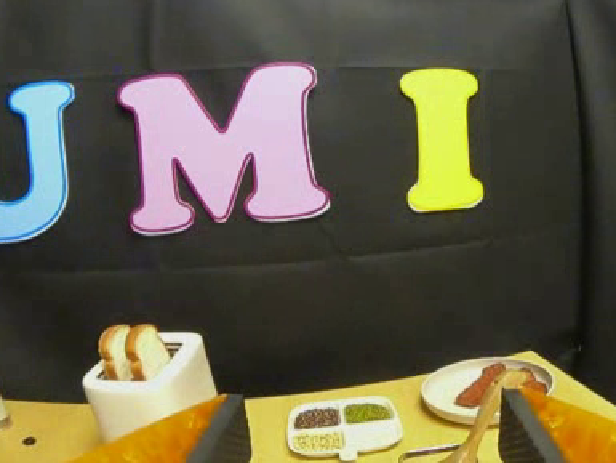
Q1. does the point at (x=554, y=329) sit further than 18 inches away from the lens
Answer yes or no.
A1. yes

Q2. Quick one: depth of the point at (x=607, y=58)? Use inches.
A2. roughly 40.3 inches

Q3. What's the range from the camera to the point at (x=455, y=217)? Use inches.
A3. roughly 39.9 inches

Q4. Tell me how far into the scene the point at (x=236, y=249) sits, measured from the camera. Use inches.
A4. roughly 36.1 inches

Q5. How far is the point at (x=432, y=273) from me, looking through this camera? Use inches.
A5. roughly 39.8 inches

